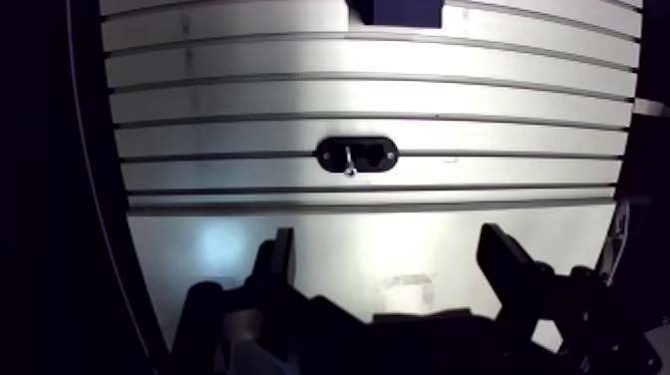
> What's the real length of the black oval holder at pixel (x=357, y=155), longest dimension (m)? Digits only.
0.109
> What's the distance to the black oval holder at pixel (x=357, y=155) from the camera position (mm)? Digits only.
479
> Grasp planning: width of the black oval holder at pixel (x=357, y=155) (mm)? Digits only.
44
